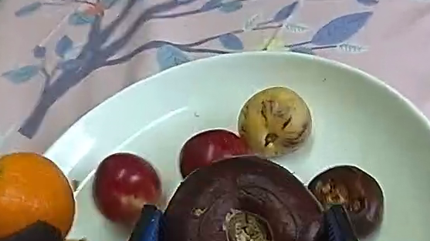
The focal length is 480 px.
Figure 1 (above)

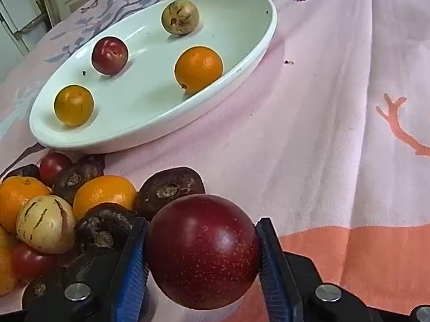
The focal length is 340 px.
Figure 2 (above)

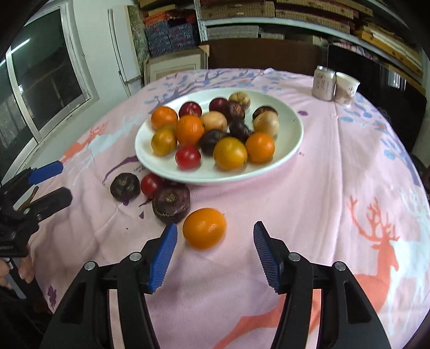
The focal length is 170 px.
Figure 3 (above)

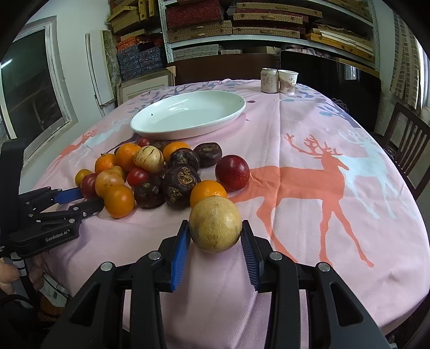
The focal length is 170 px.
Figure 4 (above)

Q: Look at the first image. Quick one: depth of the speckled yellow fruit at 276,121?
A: I'd say 25.8 cm.
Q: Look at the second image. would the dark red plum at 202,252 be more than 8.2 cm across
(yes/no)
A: No.
